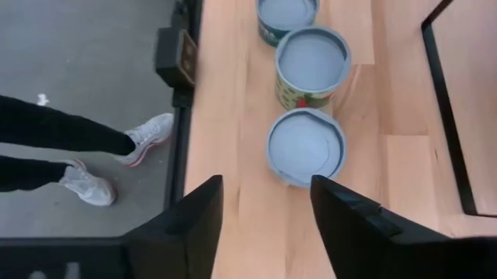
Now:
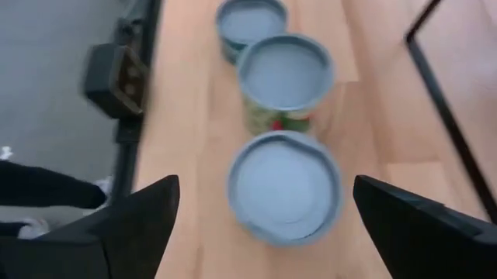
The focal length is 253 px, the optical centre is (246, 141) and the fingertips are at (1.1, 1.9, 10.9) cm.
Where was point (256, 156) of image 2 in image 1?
[287, 125]
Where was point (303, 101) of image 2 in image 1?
[324, 86]
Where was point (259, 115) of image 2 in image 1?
[289, 94]
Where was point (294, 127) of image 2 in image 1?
[316, 104]
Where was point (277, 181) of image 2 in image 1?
[301, 143]
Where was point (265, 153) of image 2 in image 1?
[293, 123]
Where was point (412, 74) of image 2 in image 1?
[421, 59]
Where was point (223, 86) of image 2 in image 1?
[258, 62]
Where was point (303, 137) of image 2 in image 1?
[322, 114]
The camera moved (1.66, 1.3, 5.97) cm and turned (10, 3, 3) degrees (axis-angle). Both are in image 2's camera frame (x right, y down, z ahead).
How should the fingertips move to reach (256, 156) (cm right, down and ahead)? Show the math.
Match in image 1: (287, 125)
Lens distortion: small
Corrected for the turn = (287, 125) rotated by (-10, -3, -3) degrees = (274, 167)
Parallax in x = 274 - 256 = 18 px
Pixels from centre = 274 - 246 = 28 px
Depth = (focal length · move right - pixels from centre · move ahead) / parallax = (253 · 1.66 - 28 · 5.97) / 18 = (419.98 - 167.16) / 18 = 252.82 / 18 = 14.0 cm
Right of the camera = (x - centre x) · depth / focal length = (256 - 246) · 14.0 / 253 = 0.6 cm
Down from the camera = (y - centre y) · depth / focal length = (156 - 141) · 14.0 / 253 = 0.8 cm
Offset = (right, down, depth) - fingertips = (0.6, 0.8, 14.0) - (1.1, 1.9, 10.9) = (-0.5, -1.1, 3.1) cm
Between the fingers? no
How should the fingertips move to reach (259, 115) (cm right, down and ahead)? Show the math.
Match in image 1: (289, 94)
Lens distortion: small
Corrected for the turn = (289, 94) rotated by (-10, -3, -3) degrees = (274, 137)
Parallax in y = 137 - 115 = 22 px
Pixels from centre = 137 - 141 = -4 px
Depth = (focal length · move down - pixels from centre · move ahead) / parallax = (253 · 1.3 - (-4) · 5.97) / 22 = (328.9 - (-23.88)) / 22 = 352.78 / 22 = 16.0 cm
Right of the camera = (x - centre x) · depth / focal length = (259 - 246) · 16.0 / 253 = 0.8 cm
Down from the camera = (y - centre y) · depth / focal length = (115 - 141) · 16.0 / 253 = -1.6 cm
Offset = (right, down, depth) - fingertips = (0.8, -1.6, 16.0) - (1.1, 1.9, 10.9) = (-0.3, -3.5, 5.1) cm
Between the fingers? no
